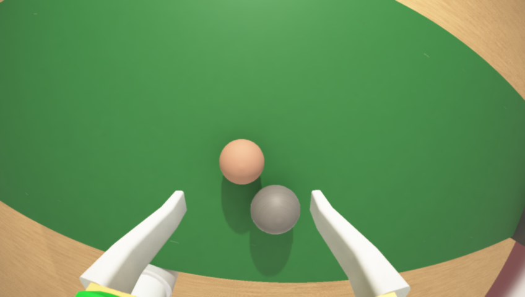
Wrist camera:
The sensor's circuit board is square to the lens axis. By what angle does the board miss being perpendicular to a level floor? Approximately 78 degrees
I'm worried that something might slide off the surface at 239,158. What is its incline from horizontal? Approximately 22 degrees
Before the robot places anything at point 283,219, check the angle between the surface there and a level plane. Approximately 9 degrees
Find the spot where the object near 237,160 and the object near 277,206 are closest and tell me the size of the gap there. Approximately 1.7 centimeters
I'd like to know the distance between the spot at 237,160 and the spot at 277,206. Approximately 7.2 centimeters
